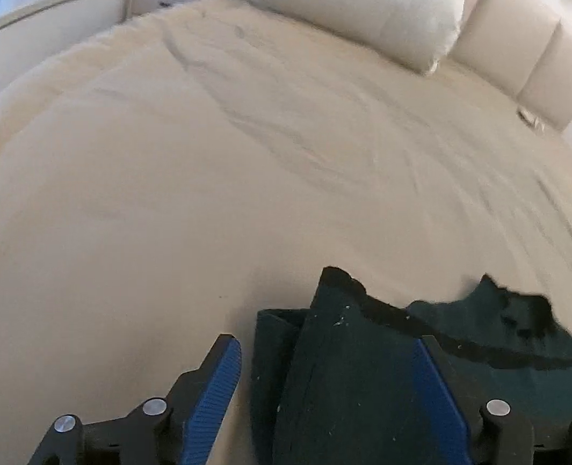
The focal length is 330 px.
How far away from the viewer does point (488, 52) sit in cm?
123.6

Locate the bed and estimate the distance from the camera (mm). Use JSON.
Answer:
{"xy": [175, 189], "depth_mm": 243}

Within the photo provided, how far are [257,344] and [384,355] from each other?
74mm

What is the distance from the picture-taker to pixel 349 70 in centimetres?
58.3

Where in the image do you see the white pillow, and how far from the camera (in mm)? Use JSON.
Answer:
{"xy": [363, 1], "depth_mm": 715}

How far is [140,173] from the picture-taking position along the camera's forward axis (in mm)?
243

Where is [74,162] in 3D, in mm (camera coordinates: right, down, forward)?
(-174, -59, 229)

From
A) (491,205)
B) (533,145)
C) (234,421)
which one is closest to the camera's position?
(234,421)

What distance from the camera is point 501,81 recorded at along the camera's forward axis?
1.312 metres

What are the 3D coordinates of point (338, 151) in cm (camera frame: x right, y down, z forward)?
(5.5, -8.8, 35.1)

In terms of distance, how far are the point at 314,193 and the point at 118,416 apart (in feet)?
0.745

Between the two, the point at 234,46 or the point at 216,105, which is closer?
the point at 216,105

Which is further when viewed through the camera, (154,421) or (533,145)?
(533,145)

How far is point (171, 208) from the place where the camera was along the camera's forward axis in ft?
0.754

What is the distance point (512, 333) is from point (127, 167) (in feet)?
1.156

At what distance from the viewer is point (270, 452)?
0.463ft

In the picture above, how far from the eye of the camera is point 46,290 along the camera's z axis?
160 millimetres

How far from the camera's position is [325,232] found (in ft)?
0.853

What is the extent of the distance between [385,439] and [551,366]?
0.204 meters
